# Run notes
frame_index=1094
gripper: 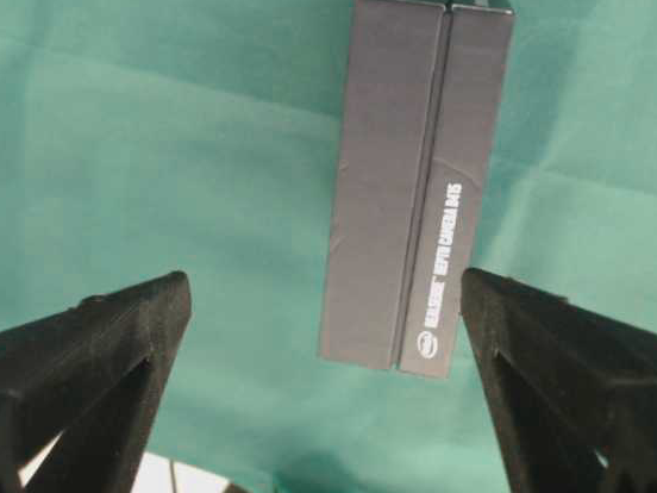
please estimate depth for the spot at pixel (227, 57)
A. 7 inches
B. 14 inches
B
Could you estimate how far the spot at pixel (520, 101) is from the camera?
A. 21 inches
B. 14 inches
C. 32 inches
B
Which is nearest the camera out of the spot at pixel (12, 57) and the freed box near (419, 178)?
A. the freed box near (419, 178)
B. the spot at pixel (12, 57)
A
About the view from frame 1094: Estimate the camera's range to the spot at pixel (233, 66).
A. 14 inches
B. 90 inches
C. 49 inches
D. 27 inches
A
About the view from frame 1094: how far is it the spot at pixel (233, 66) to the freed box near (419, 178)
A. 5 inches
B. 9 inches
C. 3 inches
A
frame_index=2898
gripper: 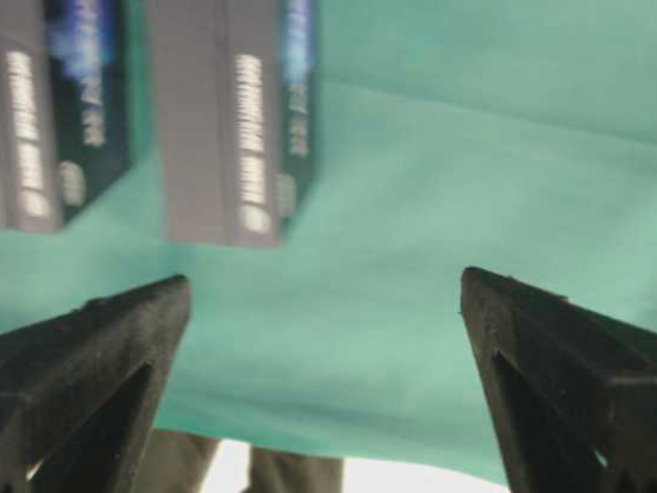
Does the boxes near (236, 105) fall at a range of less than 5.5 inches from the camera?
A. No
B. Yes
A
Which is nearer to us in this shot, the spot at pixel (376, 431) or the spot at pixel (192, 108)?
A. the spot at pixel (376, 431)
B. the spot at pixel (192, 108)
B
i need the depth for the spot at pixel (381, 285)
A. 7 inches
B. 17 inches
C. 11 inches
B
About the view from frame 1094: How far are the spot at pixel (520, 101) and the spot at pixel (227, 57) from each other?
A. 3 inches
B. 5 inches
B
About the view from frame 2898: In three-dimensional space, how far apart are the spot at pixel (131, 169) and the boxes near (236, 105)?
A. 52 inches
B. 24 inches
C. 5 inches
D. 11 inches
C
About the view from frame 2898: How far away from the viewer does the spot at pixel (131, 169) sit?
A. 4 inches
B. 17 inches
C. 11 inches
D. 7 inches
B
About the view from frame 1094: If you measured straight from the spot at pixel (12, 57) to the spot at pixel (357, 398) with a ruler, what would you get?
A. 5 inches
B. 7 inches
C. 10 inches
C
